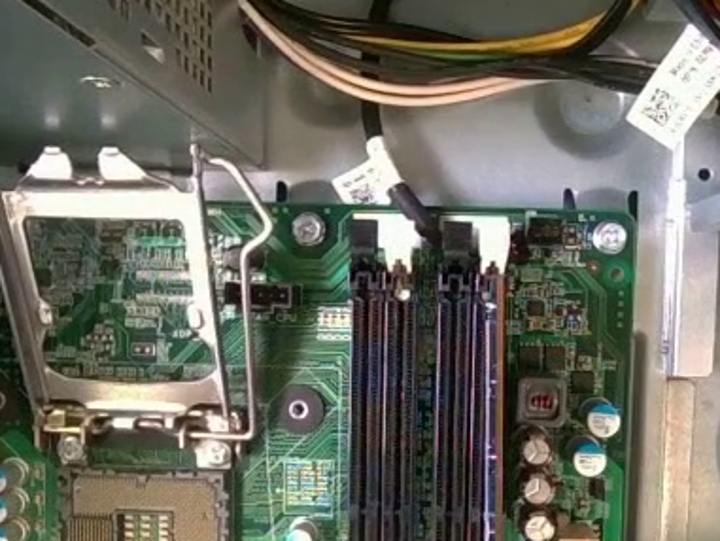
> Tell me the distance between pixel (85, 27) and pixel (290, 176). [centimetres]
roughly 9.3 centimetres
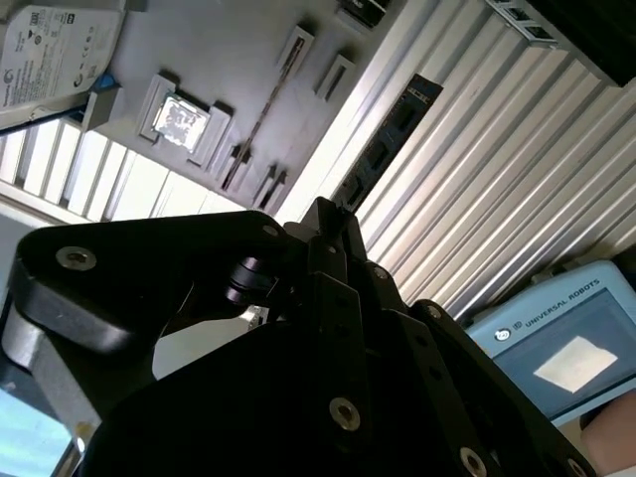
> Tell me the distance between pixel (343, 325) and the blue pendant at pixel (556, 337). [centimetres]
roughly 42.1 centimetres
